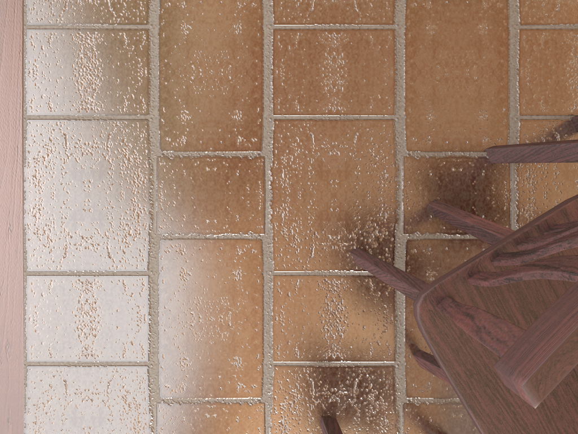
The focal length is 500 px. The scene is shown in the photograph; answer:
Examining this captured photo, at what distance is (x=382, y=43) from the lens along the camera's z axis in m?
1.67

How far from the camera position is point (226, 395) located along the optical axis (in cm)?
167

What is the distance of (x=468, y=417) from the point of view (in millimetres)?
1666

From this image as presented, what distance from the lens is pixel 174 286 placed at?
65.6 inches

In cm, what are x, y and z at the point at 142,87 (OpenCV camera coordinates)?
(-49, -43, 167)

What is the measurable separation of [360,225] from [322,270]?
0.20 m

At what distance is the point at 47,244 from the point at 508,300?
1.44 m

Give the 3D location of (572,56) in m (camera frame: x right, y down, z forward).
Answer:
(0.94, -0.53, 1.67)

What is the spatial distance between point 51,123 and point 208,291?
0.76 meters

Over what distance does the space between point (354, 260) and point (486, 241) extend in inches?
20.0

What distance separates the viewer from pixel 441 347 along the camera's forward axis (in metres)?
0.81

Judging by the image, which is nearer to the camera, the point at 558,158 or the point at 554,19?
the point at 558,158

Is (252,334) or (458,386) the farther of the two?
(252,334)

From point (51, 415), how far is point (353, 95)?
1.46 metres

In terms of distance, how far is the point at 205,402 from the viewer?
1665mm

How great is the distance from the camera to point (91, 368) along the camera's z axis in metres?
1.67

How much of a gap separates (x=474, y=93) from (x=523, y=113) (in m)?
0.18

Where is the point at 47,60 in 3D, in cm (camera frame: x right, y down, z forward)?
(-80, -52, 167)

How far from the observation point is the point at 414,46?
167cm

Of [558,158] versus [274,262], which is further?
[274,262]

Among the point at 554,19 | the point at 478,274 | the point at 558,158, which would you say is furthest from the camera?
the point at 554,19

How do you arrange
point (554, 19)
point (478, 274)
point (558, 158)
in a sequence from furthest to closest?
1. point (554, 19)
2. point (558, 158)
3. point (478, 274)

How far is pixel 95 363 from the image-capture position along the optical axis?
1.67 metres
